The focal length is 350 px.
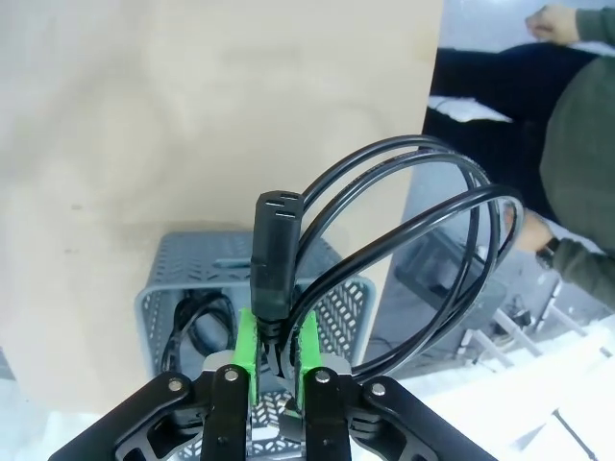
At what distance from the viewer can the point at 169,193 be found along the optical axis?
14.10 inches

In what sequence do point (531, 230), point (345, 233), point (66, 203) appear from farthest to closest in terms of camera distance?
point (531, 230)
point (345, 233)
point (66, 203)

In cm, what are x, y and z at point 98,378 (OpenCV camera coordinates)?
(-31.6, 21.2, 43.1)

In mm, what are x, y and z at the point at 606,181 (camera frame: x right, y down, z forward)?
(421, -81, 357)

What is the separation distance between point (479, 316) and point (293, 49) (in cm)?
143.4

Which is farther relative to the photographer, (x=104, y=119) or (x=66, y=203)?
(x=66, y=203)

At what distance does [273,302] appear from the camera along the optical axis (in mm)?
125

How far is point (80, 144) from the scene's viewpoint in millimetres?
305

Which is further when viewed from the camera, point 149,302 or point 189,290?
point 189,290

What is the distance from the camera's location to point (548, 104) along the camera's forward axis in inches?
18.59

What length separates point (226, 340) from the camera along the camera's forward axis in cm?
45.7

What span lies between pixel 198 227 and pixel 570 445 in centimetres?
198.9

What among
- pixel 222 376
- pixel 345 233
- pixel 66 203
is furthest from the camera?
pixel 345 233

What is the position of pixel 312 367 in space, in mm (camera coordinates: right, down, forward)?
(1, 42, 108)

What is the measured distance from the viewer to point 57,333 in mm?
383

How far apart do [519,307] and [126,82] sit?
260.9 cm

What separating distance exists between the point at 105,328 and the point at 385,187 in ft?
1.356

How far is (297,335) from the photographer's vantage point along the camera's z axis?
135 mm

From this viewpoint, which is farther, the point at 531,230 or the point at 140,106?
the point at 531,230

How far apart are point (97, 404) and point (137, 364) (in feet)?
0.441

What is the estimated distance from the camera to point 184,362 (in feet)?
1.486

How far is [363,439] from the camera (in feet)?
0.317

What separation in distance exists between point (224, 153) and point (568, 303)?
3.199m
